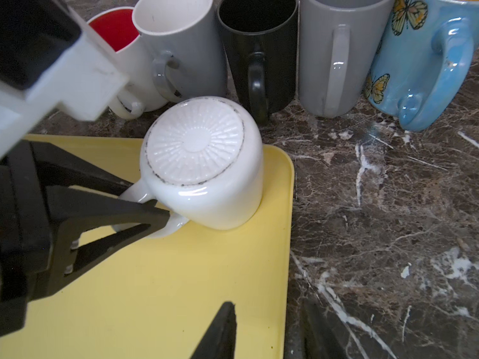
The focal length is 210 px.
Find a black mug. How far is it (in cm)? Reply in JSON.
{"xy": [265, 33], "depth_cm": 19.0}
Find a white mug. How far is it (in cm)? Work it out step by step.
Pixel: (201, 164)
Edges: (140, 171), (262, 158)
Span in pixels = sqrt((262 - 140)^2 + (171 - 158)^2) = 123 px
True span: about 8.4 cm
Depth = focal length * true span / span in pixels = 210 * 8.4 / 123 = 14.3 cm
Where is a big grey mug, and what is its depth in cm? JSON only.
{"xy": [342, 25], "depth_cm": 17.0}
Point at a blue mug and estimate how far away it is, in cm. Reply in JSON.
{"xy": [435, 32], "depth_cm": 17.0}
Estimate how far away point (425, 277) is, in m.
0.190
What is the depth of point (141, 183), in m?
0.153
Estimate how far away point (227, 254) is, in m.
0.210
